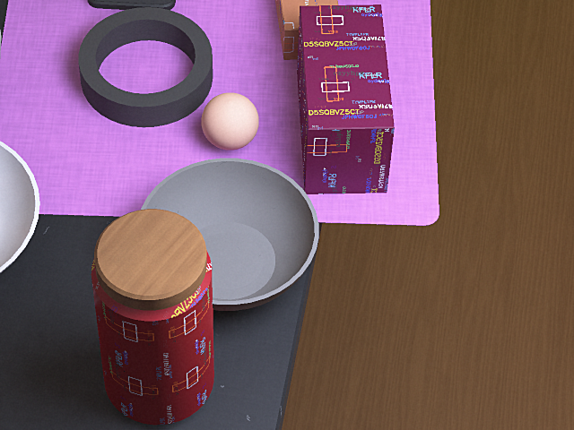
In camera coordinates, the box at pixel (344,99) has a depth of 1.2 meters.
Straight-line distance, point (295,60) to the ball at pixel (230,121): 0.1 meters.
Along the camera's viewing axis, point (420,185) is 1.2 meters out.
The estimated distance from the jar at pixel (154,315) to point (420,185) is 0.3 meters.
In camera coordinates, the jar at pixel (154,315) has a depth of 1.0 meters.
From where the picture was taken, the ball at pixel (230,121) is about 1.2 meters away.
